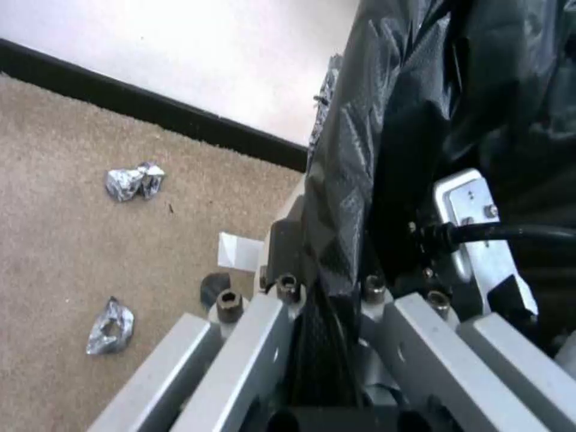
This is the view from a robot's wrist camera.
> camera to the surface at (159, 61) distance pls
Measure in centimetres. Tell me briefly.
In this image, the depth of the surface at (159, 61) is roughly 51 cm.
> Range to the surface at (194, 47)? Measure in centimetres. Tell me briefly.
The distance between the lens and the surface at (194, 47) is 50 cm.
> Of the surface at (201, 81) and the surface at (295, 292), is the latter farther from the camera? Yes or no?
No
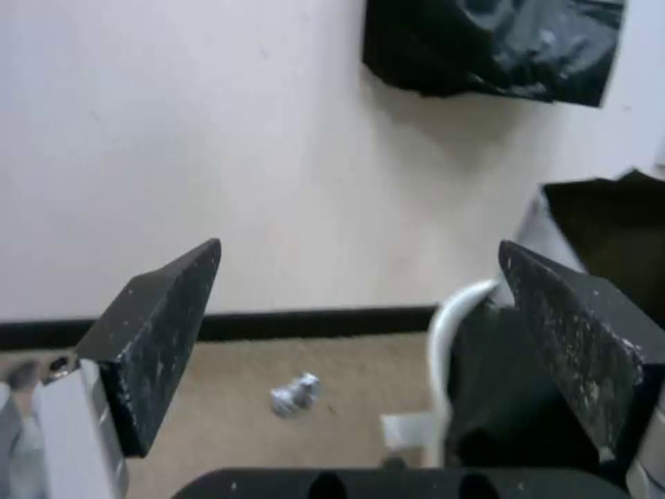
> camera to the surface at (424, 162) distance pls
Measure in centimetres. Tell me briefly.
In this image, the depth of the surface at (424, 162) is roughly 62 cm.
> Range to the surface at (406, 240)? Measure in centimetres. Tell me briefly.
The distance between the lens and the surface at (406, 240) is 68 cm.
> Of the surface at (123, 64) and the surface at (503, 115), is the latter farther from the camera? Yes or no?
Yes
